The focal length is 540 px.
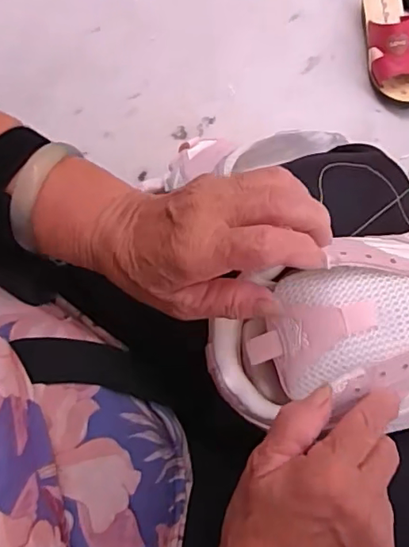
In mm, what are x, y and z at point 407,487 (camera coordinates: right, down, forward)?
(141, 148, 356)

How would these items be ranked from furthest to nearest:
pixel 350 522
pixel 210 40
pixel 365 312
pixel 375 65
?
pixel 210 40 > pixel 375 65 > pixel 365 312 > pixel 350 522

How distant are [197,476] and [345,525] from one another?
182mm

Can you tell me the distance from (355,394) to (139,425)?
14.3 cm

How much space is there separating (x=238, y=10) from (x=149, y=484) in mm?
860

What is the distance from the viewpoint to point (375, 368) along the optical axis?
0.292m

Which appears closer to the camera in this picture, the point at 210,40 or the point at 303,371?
the point at 303,371

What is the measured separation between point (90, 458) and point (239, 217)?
16.0 centimetres

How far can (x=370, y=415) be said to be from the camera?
267 mm

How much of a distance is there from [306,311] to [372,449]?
0.090m

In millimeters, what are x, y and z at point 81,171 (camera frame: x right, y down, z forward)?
(-68, -57, 322)

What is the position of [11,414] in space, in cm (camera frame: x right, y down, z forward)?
(-8.8, 6.6, 26.3)

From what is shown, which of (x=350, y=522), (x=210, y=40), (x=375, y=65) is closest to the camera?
(x=350, y=522)

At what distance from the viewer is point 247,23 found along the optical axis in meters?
0.952

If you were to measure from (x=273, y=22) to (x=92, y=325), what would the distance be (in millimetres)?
751

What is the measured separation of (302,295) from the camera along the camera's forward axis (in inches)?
12.76

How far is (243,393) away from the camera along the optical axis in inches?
12.58

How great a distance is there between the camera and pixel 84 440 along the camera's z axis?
1.035 feet

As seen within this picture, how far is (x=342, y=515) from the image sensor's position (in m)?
0.240

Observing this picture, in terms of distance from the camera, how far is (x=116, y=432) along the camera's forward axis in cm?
33.3

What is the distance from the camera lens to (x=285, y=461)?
0.263 metres

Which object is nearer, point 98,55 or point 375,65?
point 375,65

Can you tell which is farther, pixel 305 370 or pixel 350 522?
pixel 305 370
